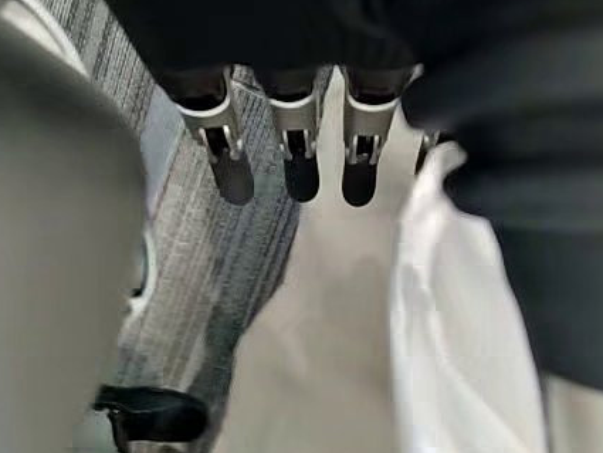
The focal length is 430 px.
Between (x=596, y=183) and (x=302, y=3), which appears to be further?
(x=302, y=3)

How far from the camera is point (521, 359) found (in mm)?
122

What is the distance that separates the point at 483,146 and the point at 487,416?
0.295 ft

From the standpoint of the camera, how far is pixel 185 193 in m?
0.516

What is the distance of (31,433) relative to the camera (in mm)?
78

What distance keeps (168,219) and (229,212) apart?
0.235 ft

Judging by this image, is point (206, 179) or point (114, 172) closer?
point (114, 172)

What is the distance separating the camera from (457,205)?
6.4 cm

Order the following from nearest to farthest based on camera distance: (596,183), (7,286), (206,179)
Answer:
(596,183) → (7,286) → (206,179)

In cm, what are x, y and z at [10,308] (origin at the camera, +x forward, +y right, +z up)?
(7.1, -4.8, -1.4)

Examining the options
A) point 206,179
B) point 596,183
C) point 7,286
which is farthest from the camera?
point 206,179

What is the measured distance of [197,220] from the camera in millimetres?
521

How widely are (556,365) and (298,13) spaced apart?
69 millimetres

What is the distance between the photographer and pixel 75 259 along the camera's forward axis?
8.3 cm

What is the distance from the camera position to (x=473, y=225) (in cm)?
14.0

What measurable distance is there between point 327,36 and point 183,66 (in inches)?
1.23

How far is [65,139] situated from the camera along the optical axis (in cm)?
8.0

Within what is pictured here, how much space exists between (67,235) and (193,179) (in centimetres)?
44.7

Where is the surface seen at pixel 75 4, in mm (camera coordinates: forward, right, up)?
(468, -233, 228)

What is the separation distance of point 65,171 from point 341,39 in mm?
55

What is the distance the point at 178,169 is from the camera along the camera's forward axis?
0.512 meters

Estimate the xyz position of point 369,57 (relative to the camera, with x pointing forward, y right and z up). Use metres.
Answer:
(0.085, 0.013, 0.032)

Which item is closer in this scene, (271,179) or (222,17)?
(222,17)
